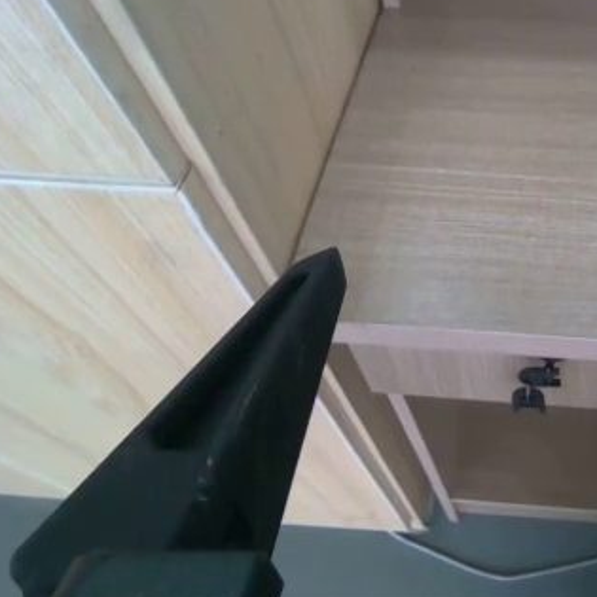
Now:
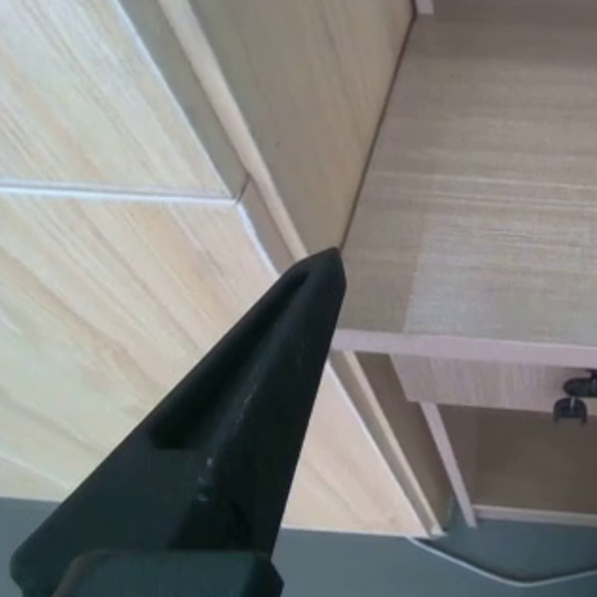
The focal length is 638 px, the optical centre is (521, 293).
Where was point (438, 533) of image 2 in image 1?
[419, 528]
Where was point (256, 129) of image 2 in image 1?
[196, 118]
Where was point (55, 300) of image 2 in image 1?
[11, 290]
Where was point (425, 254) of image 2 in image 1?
[381, 245]
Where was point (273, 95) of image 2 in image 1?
[216, 84]
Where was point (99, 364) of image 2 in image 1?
[62, 356]
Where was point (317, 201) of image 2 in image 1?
[269, 191]
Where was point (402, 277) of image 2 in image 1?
[357, 267]
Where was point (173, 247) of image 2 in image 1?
[121, 236]
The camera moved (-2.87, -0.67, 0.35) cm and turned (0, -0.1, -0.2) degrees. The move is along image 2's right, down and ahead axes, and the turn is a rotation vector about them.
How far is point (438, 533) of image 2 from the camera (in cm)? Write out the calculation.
Match in image 1: (419, 528)
Lens distortion: small
With the camera's turn undone = (419, 528) rotated by (0, 0.1, 0.2) degrees = (419, 528)
Parallax in x = 419 - 438 = -19 px
Pixels from centre = 419 - 521 = -102 px
Depth = (focal length × move right - pixels from centre × move ahead) / parallax = (638 × (-2.87) - (-102) × 0.35) / (-19) = (-1831.06 - (-35.7)) / (-19) = -1795.36 / (-19) = 94.5 cm
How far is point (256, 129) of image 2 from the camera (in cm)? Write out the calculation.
Match in image 1: (196, 118)
Lens distortion: small
With the camera's turn undone = (196, 118) rotated by (0, 0.1, 0.2) degrees = (198, 117)
Parallax in x = 198 - 256 = -58 px
Pixels from centre = 198 - 521 = -323 px
Depth = (focal length × move right - pixels from centre × move ahead) / parallax = (638 × (-2.87) - (-323) × 0.35) / (-58) = (-1831.06 - (-113.05)) / (-58) = -1718.01 / (-58) = 29.6 cm
